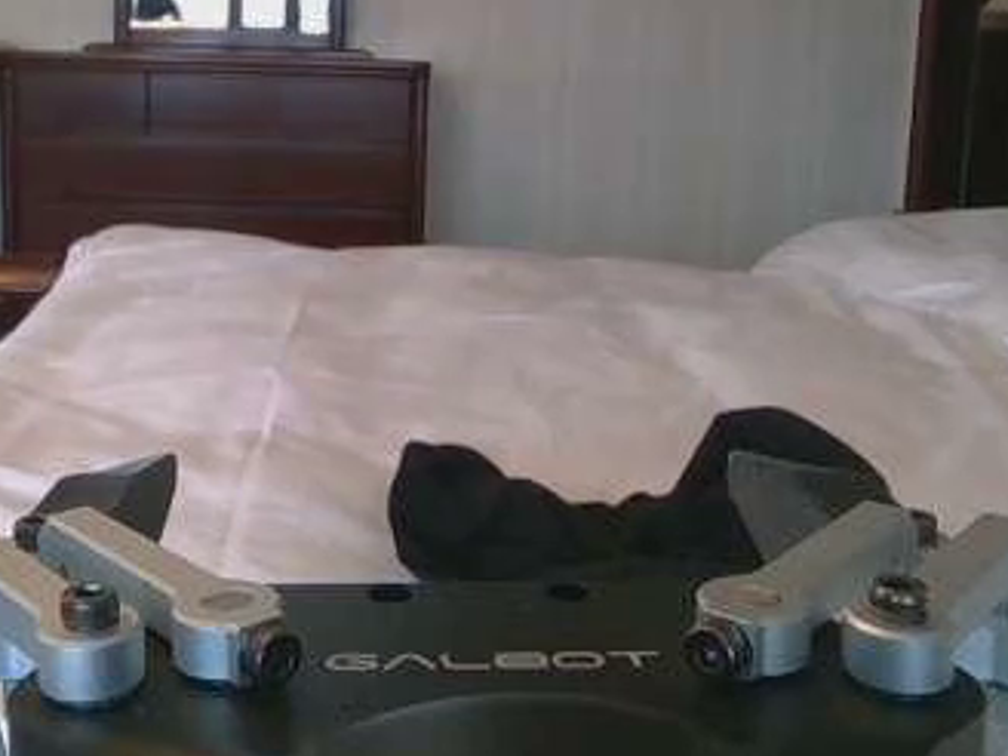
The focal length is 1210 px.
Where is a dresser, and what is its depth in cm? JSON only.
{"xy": [278, 145], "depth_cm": 328.6}
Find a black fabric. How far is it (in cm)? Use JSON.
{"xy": [468, 520], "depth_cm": 64.7}
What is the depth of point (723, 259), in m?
3.863
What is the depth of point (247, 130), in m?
3.278
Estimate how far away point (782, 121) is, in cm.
382.1
